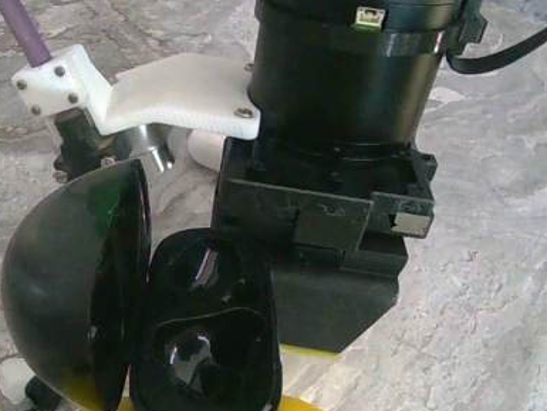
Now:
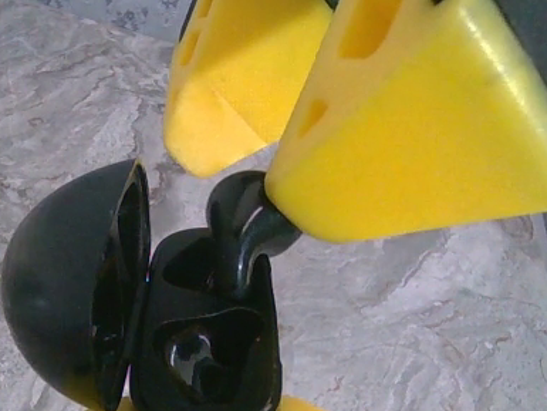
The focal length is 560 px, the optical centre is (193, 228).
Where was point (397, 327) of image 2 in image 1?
[542, 221]
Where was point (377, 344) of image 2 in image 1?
[518, 231]
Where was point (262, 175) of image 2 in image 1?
moved
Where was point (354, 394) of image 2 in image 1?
[488, 269]
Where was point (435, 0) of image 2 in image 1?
moved
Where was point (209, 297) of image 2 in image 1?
on the gripper
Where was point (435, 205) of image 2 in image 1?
moved
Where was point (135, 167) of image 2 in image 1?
on the gripper
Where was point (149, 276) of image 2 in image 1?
on the gripper
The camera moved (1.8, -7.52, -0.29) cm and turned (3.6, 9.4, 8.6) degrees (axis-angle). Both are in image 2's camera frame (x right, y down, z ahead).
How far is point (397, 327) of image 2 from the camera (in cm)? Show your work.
In image 1: (542, 221)
Lens distortion: small
Corrected for the turn = (542, 221) rotated by (-3.6, -9.4, -8.6) degrees = (423, 214)
Shift in y = 214 − 327 = -113 px
Pixels from centre = 214 − 228 = -14 px
Depth = (focal length × move down − pixels from centre × move ahead) / shift = (560 × (-7.52) − (-14) × (-0.29)) / (-113) = (-4211.2 − 4.06) / (-113) = -4215.26 / (-113) = 37.3 cm
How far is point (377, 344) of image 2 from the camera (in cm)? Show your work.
In image 1: (518, 231)
Lens distortion: small
Corrected for the turn = (518, 231) rotated by (-3.6, -9.4, -8.6) degrees = (405, 226)
Shift in y = 226 − 344 = -118 px
Pixels from centre = 226 − 228 = -2 px
Depth = (focal length × move down − pixels from centre × move ahead) / shift = (560 × (-7.52) − (-2) × (-0.29)) / (-118) = (-4211.2 − 0.58) / (-118) = -4211.78 / (-118) = 35.7 cm
